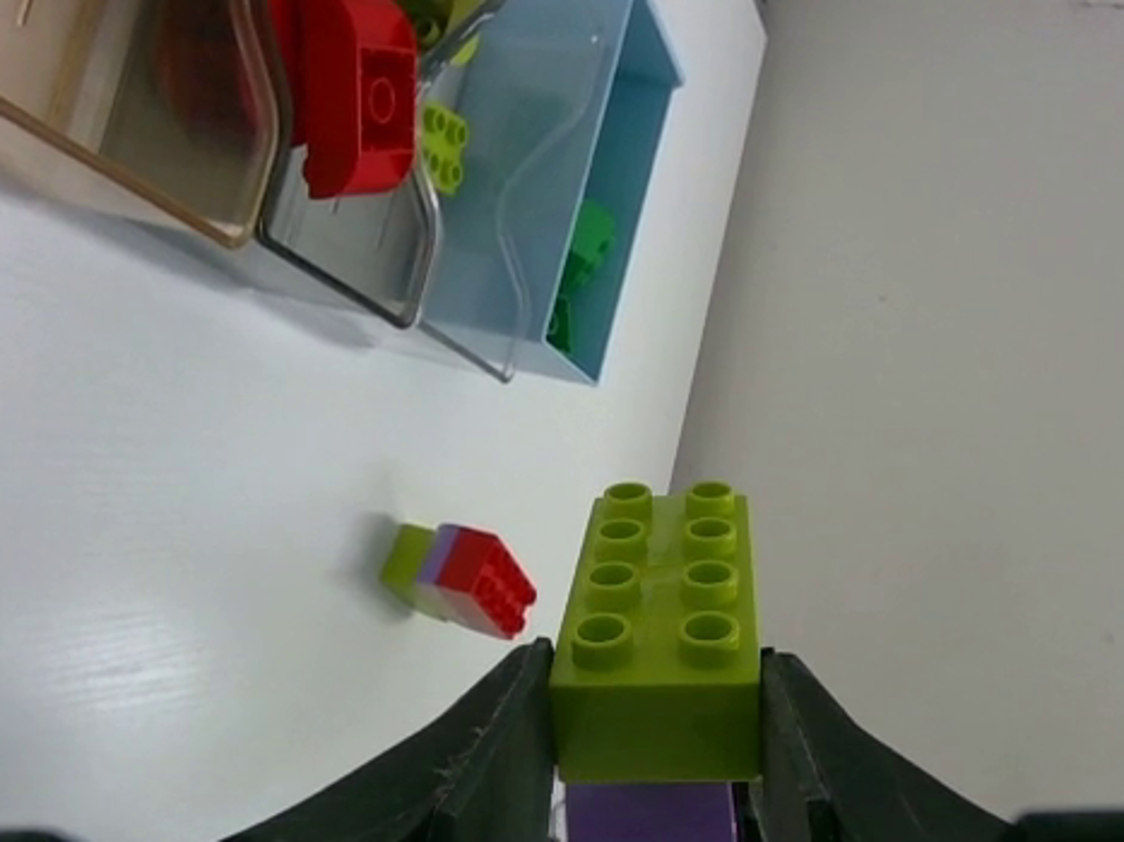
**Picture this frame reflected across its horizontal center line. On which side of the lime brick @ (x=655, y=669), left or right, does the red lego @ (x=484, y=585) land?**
Left

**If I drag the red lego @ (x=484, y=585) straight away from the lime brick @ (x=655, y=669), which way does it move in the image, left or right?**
Left

